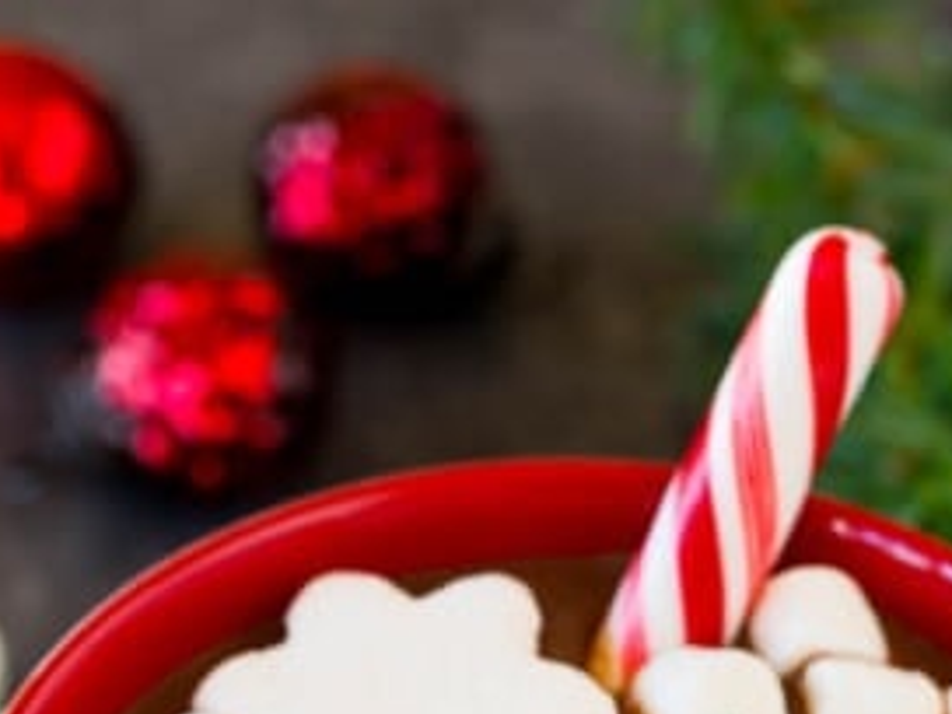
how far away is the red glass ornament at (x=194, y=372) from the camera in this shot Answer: Its depth is about 53.7 cm.
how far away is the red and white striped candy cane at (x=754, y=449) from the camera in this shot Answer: Its depth is about 44.8 cm.
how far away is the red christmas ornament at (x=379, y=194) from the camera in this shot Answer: Its depth is about 56.2 cm.
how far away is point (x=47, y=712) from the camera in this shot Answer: Its depth is about 44.4 cm.
